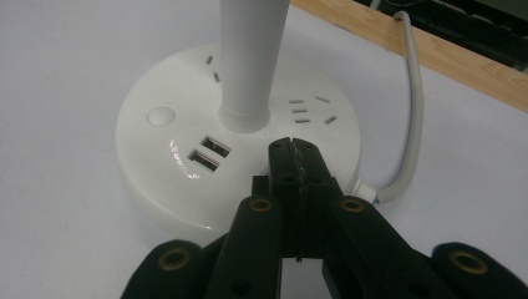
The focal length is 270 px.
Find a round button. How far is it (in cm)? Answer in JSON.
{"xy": [160, 116], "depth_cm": 12.5}
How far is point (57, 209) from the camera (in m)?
0.125
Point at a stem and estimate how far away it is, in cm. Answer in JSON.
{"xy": [252, 61], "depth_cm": 8.9}
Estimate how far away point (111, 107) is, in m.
0.161
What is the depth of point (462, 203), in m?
0.153
